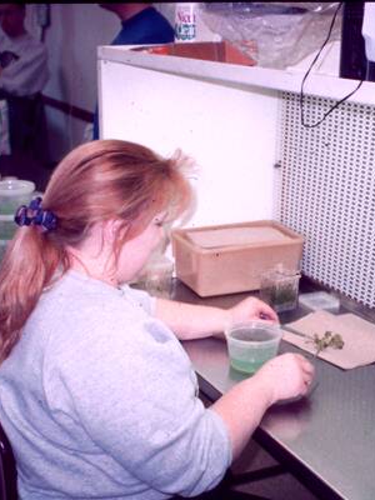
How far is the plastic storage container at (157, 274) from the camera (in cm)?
177.2
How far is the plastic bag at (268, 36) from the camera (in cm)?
145.7
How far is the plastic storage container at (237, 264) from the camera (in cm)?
172.4
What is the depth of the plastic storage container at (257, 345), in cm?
136.0
